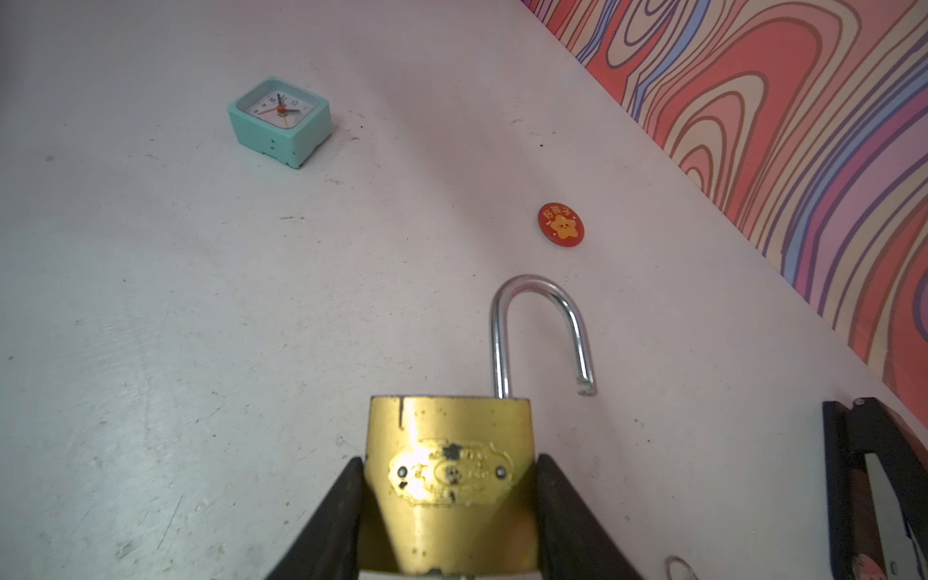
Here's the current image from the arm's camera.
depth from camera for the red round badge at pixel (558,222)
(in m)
Approx. 0.321 m
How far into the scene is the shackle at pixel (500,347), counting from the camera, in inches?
Approx. 4.4 in
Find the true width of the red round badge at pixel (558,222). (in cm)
Approx. 4.9 cm
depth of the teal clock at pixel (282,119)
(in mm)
Approx. 271 mm
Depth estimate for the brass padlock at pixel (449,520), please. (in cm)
Approx. 7.8 cm
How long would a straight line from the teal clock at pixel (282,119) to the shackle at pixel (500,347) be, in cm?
Approx. 26.9 cm
